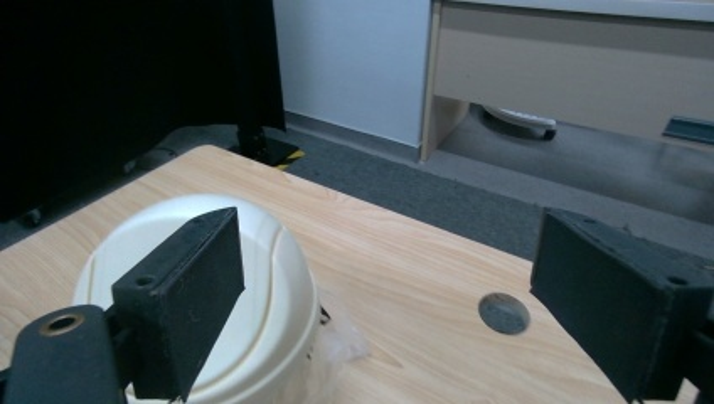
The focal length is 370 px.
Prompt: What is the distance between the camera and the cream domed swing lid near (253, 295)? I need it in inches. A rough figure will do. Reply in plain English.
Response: That's 7 inches.

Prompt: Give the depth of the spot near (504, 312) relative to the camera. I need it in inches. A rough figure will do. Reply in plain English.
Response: Its depth is about 15 inches.

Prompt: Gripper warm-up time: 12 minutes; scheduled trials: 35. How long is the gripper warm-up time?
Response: 12 minutes

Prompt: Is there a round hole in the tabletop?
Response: Yes, there is.

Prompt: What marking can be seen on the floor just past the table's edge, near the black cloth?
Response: There is a strip with yellow and black markings on the floor.

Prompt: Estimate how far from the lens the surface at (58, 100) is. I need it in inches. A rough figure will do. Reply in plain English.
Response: I'd estimate 48 inches.

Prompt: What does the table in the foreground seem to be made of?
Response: It seems to be made of light-coloured wood or a wood-look laminate.

